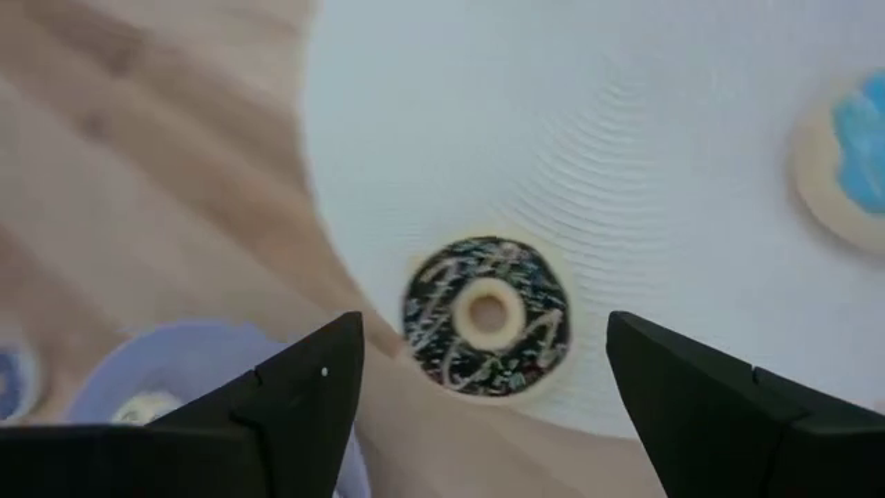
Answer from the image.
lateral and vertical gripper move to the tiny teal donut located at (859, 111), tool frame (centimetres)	15 right and 5 up
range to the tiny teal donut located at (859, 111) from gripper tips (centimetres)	18
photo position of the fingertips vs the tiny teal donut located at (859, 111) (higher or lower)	lower
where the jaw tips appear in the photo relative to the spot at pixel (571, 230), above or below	below
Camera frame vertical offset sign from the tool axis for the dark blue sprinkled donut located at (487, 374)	down
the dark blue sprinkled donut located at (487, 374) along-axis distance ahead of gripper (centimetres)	7
